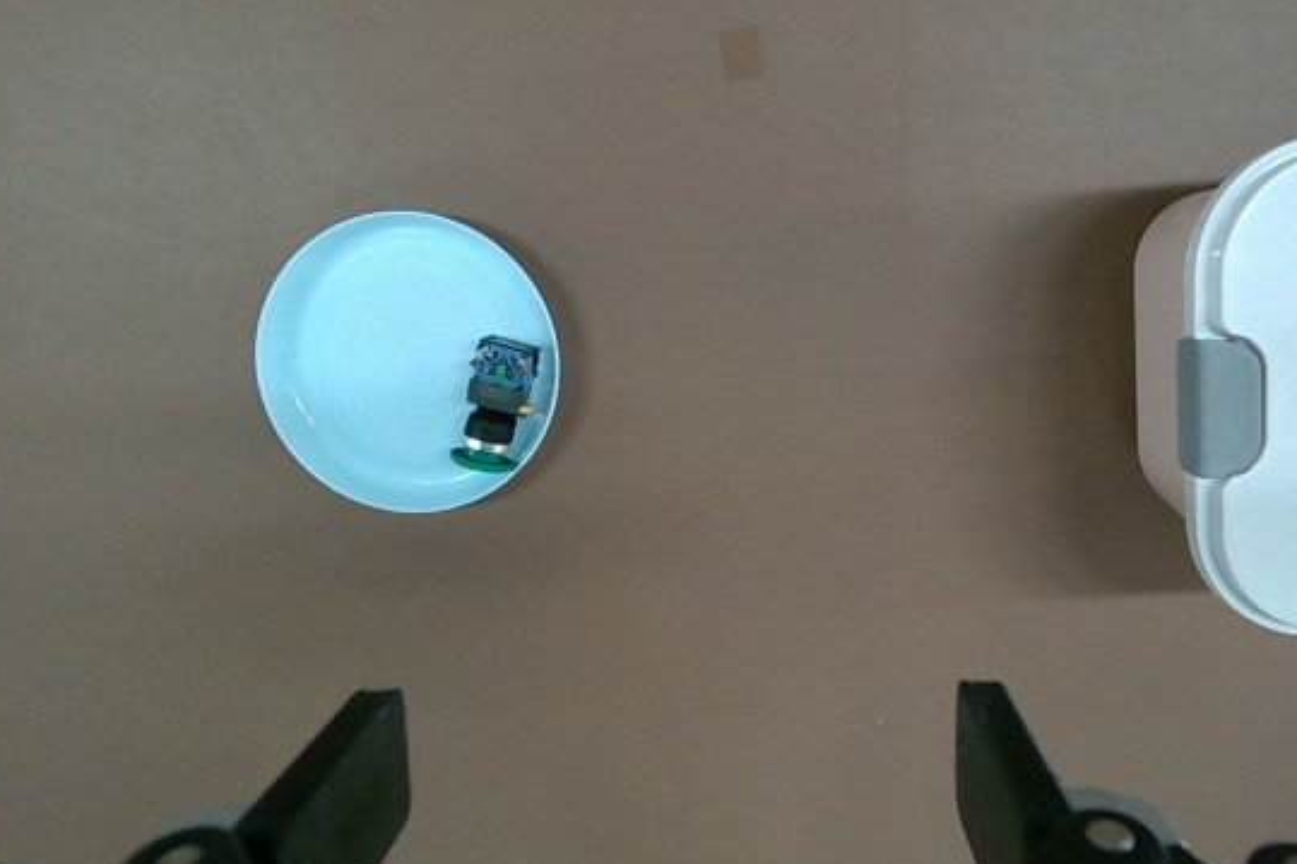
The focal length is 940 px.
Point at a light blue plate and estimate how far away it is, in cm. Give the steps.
Position in the image: (378, 314)
Endpoints: (256, 362), (557, 362)
Size in pixels = 557 - 256 = 301 px
Real size ~ 18.4 cm
Depth = focal length * real size / size in pixels = 940 * 18.4 / 301 = 57.5 cm
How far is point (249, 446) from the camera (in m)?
0.590
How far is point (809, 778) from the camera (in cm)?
61.8
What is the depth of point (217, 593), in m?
0.604
